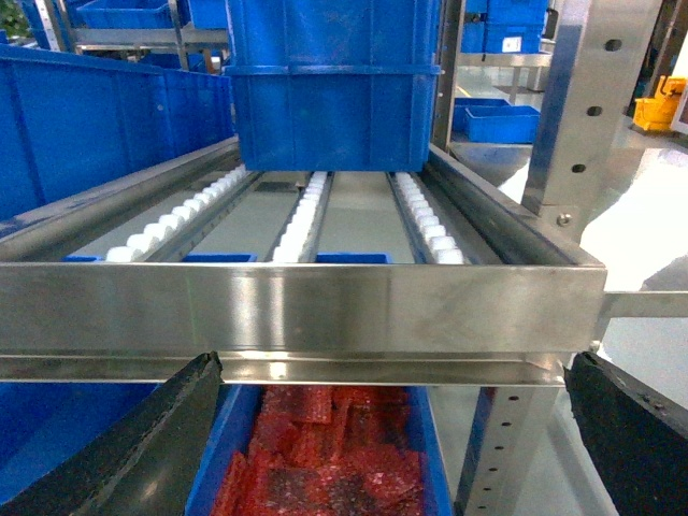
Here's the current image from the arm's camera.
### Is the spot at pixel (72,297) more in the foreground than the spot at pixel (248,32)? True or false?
True

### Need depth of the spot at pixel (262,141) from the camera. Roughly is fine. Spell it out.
Seventy-three centimetres

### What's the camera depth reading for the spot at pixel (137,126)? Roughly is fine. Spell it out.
Sixty-six centimetres

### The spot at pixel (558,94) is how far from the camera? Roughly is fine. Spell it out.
Thirty-six centimetres

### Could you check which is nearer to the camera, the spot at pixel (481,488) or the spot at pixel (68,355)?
The spot at pixel (68,355)

